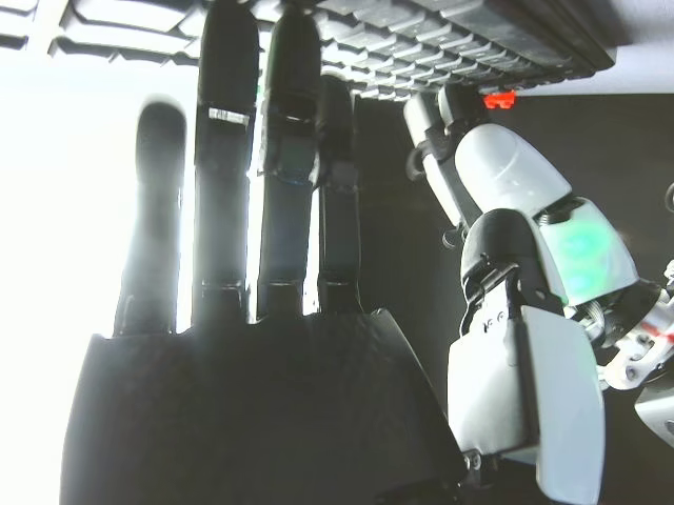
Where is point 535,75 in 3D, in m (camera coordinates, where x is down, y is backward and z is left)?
(-0.124, -0.203, -0.124)

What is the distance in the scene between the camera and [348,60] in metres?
0.152

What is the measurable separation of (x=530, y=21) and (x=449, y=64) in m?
0.050

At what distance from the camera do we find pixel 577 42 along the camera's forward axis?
0.159m

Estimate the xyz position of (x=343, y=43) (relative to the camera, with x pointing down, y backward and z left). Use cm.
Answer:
(-9.1, -13.1, -0.2)

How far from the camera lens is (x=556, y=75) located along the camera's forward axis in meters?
0.207

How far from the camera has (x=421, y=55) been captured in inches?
5.97

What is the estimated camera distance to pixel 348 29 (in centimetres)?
11.7

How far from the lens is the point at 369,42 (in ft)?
0.428

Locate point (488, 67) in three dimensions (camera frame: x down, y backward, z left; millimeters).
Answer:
(-112, -179, -82)

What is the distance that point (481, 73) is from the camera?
18.9cm

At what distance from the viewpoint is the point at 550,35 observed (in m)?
0.142

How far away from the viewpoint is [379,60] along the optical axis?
15.3 centimetres
